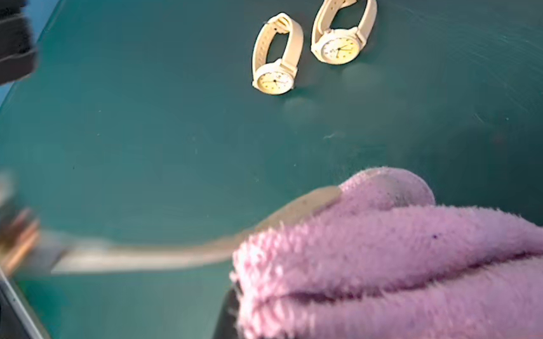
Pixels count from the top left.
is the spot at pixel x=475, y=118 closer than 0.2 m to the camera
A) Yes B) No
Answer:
B
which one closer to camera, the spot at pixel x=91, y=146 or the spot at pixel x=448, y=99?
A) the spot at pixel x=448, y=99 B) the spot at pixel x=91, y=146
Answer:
A
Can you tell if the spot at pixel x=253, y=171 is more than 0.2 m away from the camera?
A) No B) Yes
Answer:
B
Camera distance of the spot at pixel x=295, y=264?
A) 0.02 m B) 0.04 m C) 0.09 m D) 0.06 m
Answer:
C
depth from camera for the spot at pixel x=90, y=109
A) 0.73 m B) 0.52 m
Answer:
B
